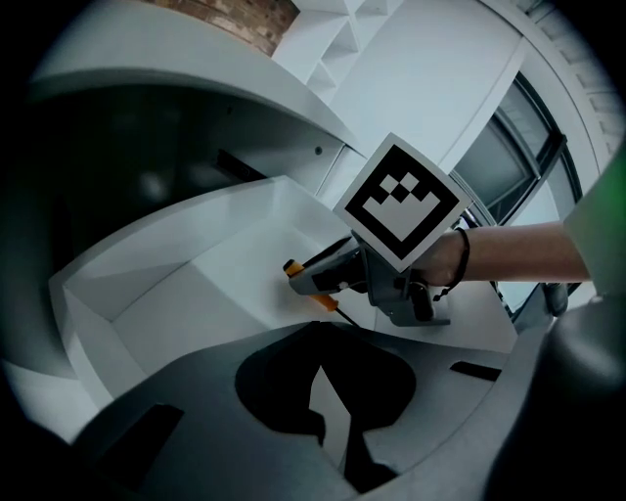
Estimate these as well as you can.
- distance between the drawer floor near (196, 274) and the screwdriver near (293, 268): 12.3 centimeters
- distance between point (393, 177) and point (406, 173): 0.9 centimeters
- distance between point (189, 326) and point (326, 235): 25.5 centimeters
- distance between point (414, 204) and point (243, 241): 22.5 centimeters
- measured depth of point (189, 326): 11.4 centimeters
